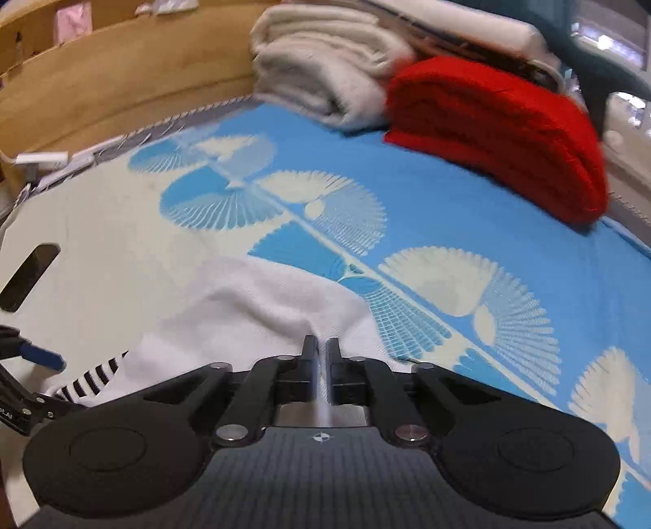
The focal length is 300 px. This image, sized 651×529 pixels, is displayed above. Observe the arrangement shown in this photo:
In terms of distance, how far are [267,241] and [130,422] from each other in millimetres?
336

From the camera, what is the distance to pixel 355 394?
90 millimetres

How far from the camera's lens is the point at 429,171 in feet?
1.874

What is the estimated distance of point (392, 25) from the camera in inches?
23.56

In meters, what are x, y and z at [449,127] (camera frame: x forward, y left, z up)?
(0.598, -0.284, 0.336)

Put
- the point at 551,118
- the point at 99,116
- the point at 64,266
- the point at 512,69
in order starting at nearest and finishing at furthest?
1. the point at 64,266
2. the point at 551,118
3. the point at 512,69
4. the point at 99,116

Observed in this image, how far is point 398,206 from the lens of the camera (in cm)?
46.1

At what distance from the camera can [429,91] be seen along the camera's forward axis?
563mm

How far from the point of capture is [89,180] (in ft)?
1.787

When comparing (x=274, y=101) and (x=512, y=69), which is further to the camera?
(x=274, y=101)

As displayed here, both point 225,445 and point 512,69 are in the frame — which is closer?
point 225,445

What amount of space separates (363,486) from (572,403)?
0.316 m

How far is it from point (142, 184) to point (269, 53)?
642mm

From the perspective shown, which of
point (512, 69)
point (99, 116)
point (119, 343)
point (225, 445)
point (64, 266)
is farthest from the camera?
point (99, 116)

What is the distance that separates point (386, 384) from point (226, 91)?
1.189m

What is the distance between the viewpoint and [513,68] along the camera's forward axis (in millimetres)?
487

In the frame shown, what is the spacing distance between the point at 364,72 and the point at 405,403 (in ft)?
2.744

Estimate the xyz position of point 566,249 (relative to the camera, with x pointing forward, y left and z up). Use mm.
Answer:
(410, -422, 44)

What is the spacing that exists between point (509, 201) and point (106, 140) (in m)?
1.150

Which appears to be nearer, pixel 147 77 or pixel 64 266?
pixel 64 266

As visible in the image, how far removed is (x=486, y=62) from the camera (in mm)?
519

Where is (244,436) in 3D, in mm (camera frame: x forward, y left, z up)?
(55, 17, -33)

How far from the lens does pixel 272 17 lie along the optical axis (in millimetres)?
759
